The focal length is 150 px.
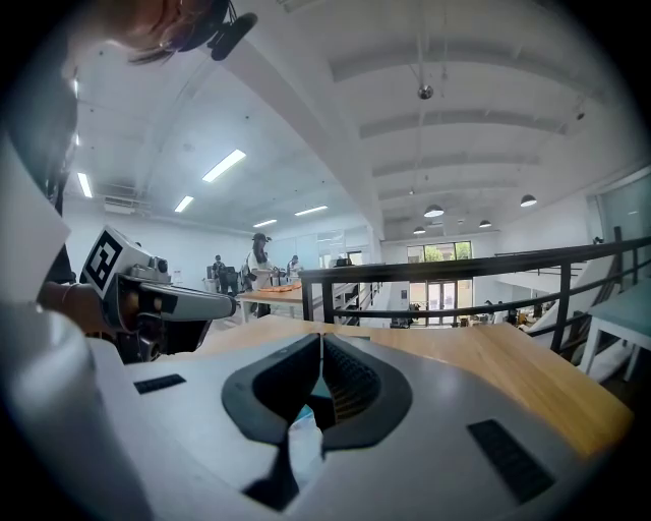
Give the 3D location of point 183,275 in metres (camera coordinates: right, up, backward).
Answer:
(-5.223, -0.642, -4.471)

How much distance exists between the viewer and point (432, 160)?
325.0 cm

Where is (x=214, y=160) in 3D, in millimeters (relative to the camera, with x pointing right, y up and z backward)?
(-2598, 2295, -2773)

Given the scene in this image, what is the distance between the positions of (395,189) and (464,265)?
5.17m

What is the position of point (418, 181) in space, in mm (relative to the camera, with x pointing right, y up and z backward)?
(2998, 2443, -4166)

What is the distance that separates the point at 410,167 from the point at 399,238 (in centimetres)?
377.3

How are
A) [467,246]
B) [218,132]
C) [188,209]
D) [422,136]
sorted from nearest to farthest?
[218,132] < [422,136] < [188,209] < [467,246]

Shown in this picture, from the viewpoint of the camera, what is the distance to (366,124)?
2.42 meters

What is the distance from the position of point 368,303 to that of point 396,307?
16.166ft

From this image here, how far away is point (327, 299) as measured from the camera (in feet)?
2.78

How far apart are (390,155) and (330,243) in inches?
143.84

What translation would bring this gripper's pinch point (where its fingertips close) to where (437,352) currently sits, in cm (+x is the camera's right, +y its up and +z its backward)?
(36.0, -24.3, -26.2)

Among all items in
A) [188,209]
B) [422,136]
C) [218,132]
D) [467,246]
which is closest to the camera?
[218,132]

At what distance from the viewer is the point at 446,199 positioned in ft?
16.11

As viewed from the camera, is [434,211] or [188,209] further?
[188,209]

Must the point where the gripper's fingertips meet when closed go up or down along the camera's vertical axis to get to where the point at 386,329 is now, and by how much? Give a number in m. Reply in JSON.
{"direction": "down", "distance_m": 0.254}

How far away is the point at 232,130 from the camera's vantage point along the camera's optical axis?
2146 millimetres

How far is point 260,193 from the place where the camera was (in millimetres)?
4790

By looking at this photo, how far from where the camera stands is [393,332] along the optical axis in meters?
0.56

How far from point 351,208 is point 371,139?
308.5 centimetres

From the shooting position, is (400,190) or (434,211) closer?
(434,211)

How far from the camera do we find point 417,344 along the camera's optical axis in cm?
44.1

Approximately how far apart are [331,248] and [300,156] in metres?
3.46

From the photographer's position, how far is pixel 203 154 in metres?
2.48

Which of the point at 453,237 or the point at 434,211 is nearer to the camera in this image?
the point at 434,211

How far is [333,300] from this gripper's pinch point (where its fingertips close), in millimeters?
763

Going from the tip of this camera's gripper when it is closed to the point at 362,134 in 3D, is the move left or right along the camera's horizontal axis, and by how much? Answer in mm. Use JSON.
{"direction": "right", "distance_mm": 798}
